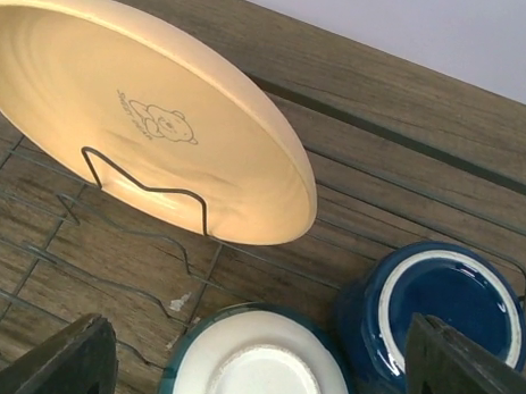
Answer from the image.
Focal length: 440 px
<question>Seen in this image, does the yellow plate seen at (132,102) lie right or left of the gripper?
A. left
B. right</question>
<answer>A</answer>
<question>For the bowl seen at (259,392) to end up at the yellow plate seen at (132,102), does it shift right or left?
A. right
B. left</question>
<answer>B</answer>
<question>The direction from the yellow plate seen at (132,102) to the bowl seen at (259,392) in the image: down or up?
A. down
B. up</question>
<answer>A</answer>
